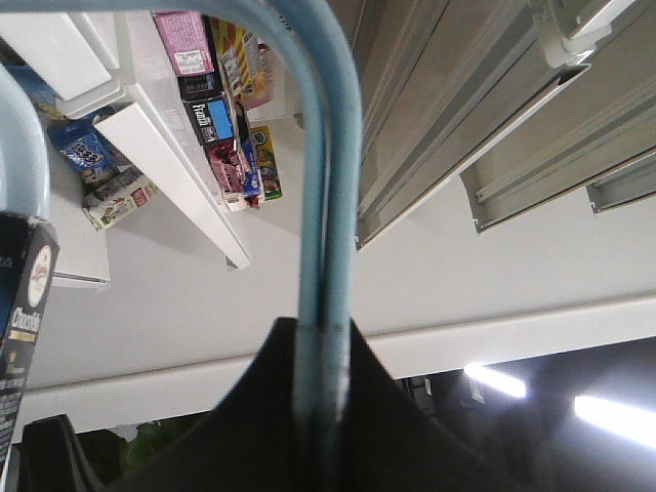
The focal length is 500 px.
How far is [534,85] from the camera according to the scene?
344mm

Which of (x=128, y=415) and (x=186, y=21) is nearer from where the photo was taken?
(x=186, y=21)

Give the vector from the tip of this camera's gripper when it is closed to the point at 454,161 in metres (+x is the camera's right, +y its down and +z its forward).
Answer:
(0.149, -0.094, 0.404)

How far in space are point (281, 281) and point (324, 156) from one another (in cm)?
122.1

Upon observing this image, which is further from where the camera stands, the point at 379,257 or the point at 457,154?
the point at 379,257

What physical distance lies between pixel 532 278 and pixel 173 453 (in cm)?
147.9

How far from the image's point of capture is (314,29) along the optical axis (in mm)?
81

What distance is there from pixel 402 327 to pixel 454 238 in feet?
0.92

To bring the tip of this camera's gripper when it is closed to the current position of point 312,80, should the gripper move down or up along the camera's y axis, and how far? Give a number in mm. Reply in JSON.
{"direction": "up", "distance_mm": 54}

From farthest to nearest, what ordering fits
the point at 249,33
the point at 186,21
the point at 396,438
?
the point at 249,33 > the point at 186,21 > the point at 396,438

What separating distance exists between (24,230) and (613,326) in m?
1.58

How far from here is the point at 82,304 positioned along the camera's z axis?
1.22 m

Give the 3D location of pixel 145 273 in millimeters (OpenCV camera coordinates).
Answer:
(-408, 124, 1245)

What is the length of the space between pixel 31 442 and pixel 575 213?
1433 millimetres

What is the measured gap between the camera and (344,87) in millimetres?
86

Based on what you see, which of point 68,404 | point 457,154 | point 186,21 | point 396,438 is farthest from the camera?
point 68,404

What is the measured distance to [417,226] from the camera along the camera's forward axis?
53.22 inches

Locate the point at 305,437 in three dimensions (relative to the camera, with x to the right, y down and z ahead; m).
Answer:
(-0.001, 0.031, 0.073)

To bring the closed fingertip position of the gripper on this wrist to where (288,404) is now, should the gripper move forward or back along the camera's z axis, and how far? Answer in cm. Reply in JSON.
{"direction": "back", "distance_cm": 4.4}

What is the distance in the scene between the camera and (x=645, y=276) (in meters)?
1.44

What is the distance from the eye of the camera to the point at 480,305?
137.7cm

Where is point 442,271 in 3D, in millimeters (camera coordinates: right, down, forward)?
(354, 131, 1362)

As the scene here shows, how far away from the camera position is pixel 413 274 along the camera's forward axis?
4.435ft

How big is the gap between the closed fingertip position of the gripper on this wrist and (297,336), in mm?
27

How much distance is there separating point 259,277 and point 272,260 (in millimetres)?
52

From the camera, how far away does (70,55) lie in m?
0.25

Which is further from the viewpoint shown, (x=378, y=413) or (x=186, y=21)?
(x=186, y=21)
